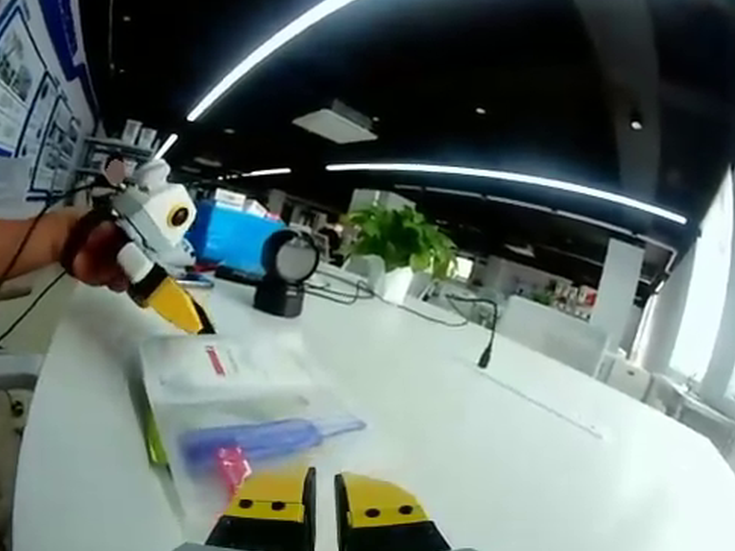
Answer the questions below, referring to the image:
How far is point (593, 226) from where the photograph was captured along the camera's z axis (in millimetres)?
4006

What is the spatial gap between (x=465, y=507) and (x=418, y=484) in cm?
3.6

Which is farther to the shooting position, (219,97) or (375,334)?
(219,97)

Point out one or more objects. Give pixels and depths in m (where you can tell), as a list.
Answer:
- big white table (473, 457): 0.226 m
- flat clear packet (233, 404)

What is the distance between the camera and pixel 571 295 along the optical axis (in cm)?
436.7

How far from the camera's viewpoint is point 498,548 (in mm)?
123

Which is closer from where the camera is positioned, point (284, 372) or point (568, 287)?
point (284, 372)

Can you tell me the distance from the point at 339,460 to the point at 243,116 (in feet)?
18.018

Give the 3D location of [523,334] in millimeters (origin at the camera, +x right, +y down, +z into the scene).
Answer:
(585, 204, 1091)

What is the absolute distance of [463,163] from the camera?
420.6cm

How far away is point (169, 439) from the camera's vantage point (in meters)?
0.132

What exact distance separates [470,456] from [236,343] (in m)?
0.217

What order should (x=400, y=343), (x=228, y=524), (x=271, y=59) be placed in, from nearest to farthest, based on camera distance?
1. (x=228, y=524)
2. (x=400, y=343)
3. (x=271, y=59)

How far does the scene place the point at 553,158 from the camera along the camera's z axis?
10.208 ft

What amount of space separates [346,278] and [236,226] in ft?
1.876

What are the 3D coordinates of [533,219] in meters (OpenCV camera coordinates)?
(2.673, -0.963, 4.653)

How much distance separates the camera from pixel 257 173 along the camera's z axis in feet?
18.029

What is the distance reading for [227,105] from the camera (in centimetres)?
419.3
